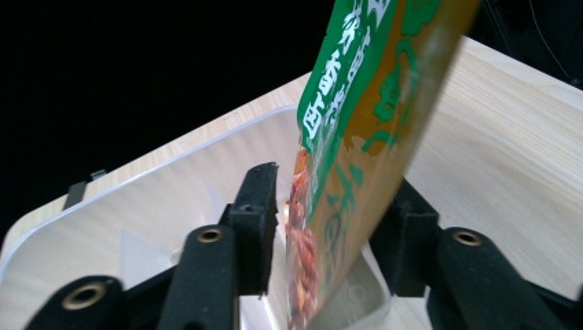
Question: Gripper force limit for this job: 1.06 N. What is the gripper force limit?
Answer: The gripper force limit is 1.06 N.

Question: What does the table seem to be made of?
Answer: The table seems to be made of pale wood or a wood-look laminate.

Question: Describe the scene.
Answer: A black two-fingered gripper is at a shiny food packet with green and brown areas and white lettering. Below it is a whitish plastic bin on a pale wood-grain table. The background beyond the table is mostly black.

Question: How far back from the lens is the point at (x=113, y=219) (centimeters)? Roughly is fine.
Answer: 23cm

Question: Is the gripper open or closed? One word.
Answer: Open

